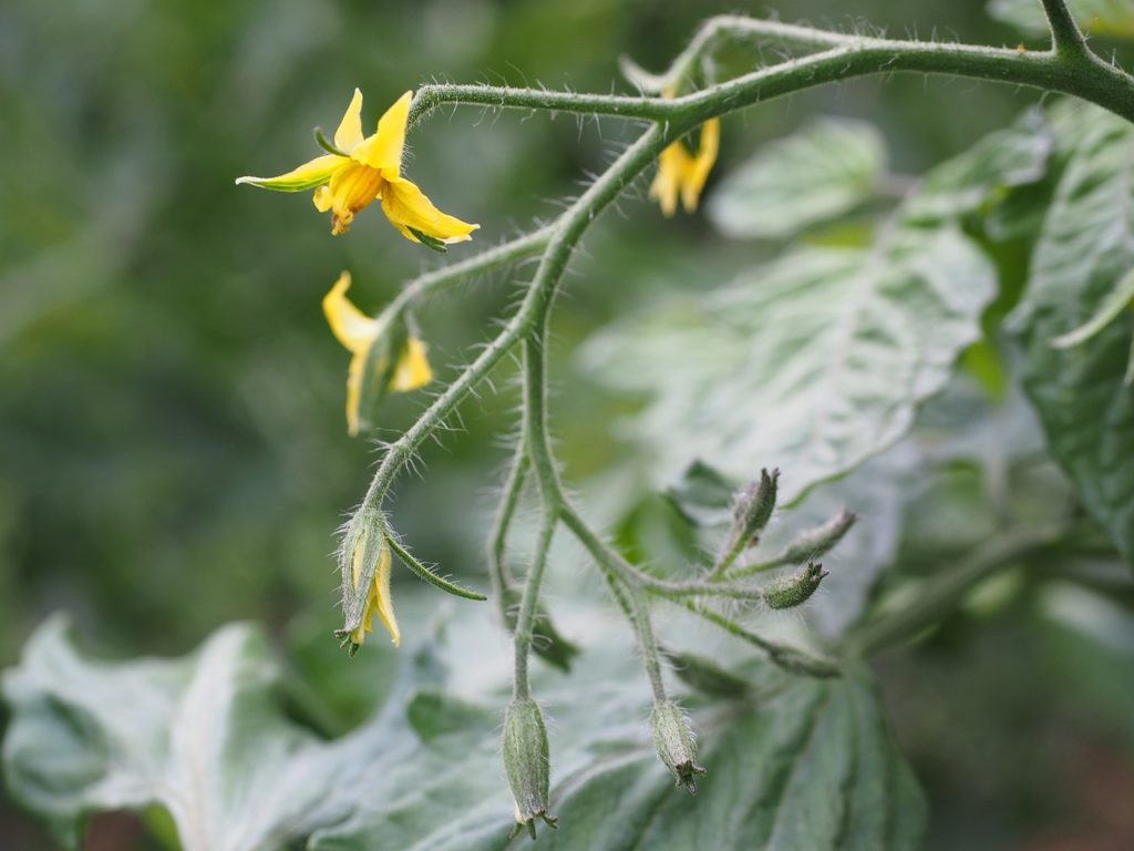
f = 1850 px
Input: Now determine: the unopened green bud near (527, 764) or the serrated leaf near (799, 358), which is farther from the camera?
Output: the serrated leaf
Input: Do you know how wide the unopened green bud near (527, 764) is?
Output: 0.4 cm
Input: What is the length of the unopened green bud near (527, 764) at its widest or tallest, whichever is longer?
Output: 1.1 cm
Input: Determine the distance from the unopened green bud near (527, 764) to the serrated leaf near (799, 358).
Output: 6.0 cm
